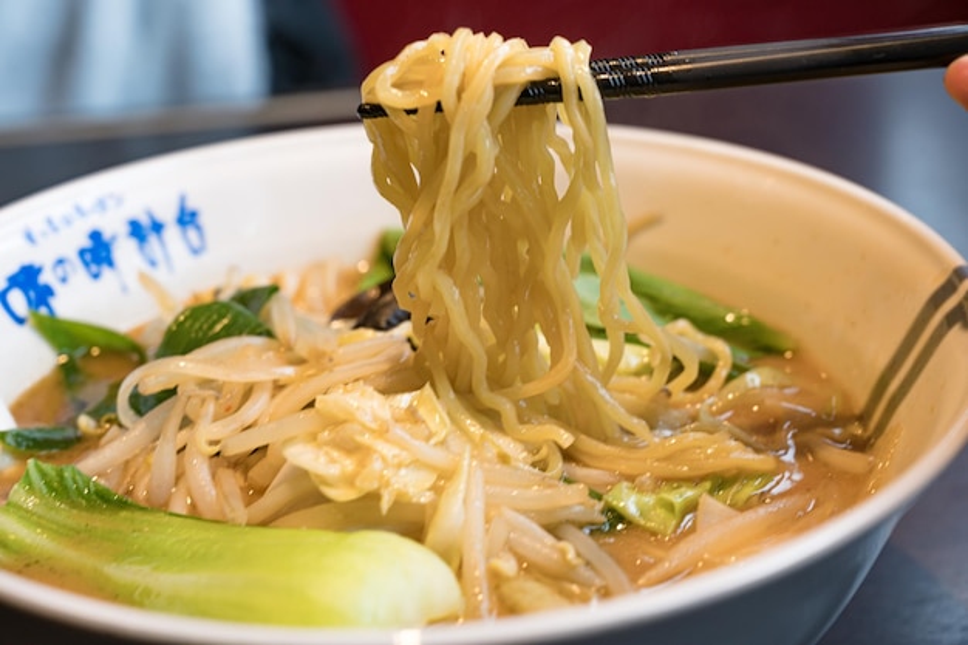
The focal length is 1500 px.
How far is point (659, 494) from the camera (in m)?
0.293
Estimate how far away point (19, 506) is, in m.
0.280
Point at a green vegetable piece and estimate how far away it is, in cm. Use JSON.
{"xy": [693, 311], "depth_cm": 37.2}
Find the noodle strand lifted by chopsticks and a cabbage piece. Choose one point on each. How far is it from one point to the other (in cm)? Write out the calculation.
Noodle strand lifted by chopsticks: pixel (509, 231), depth ≈ 29.8 cm
Cabbage piece: pixel (679, 498), depth ≈ 29.2 cm
Difference across the image ≈ 6.2 cm
Depth difference = 29.8 − 29.2 = 0.6 cm
Distance = √(difference across the image² + depth difference²) = √(6.2² + 0.6²) = 6.2 cm
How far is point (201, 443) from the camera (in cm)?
30.1
